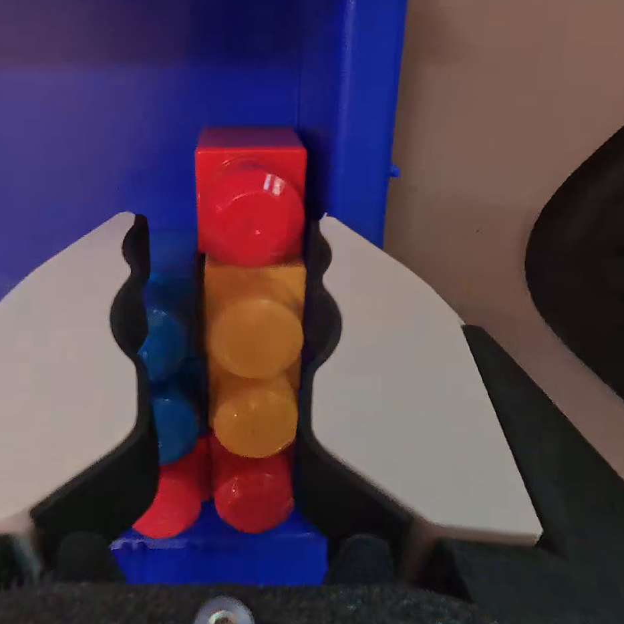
Query: For my depth test, please say which of the spot at pixel (423, 225) and the spot at pixel (57, 443) is the farther object.
Result: Looks like the spot at pixel (423, 225).
Query: is the spot at pixel (563, 216) nearer to camera compared to the spot at pixel (182, 135)
Result: No
Query: If I'm looking through this camera, how far away is the spot at pixel (509, 459)? A rough figure will do.
Result: Maybe 8 cm.
Query: Depth of the spot at pixel (203, 582) from the viewer? A rough figure will do.
Result: Depth: 19 cm.
